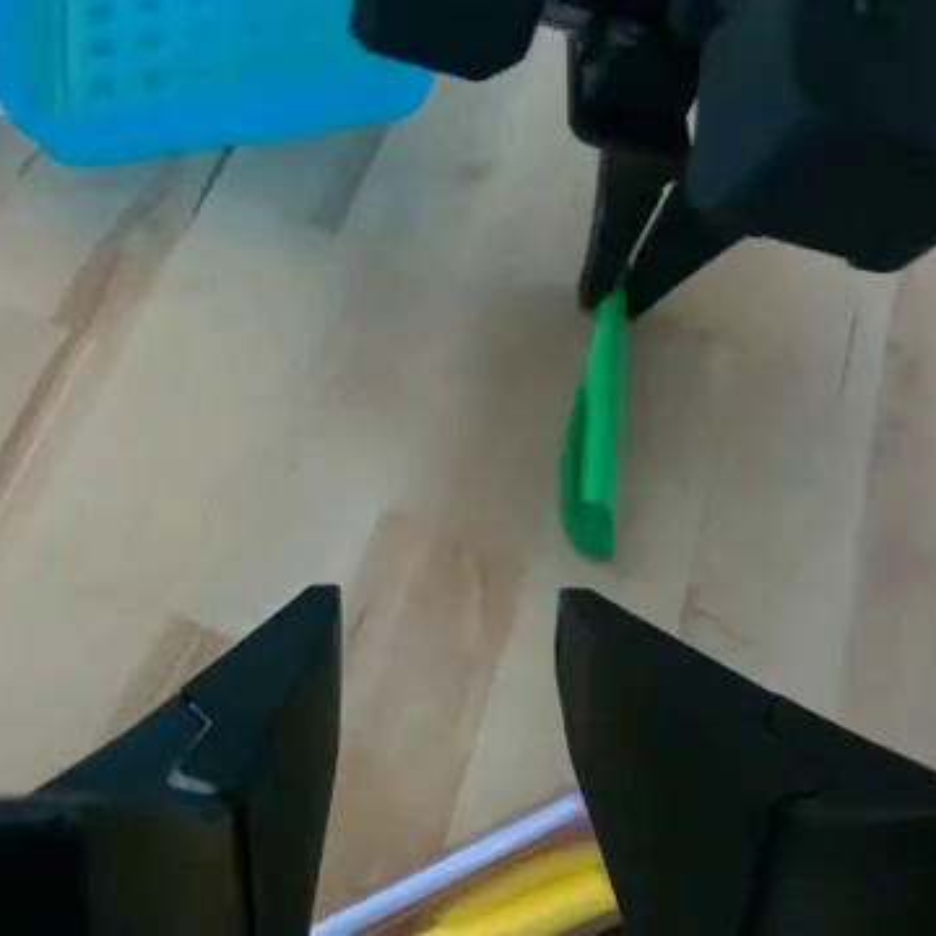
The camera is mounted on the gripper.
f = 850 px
From the wrist camera, does the yellow pencil seen at <516, 880> show up left or right of the gripper?
Answer:
Right
From the camera, how far is the yellow pencil seen at <516, 880>?
Answer:
Approx. 201 mm
The yellow pencil seen at <516, 880>: does the gripper go up or down in its camera picture to point straight at it?
Answer:
Down
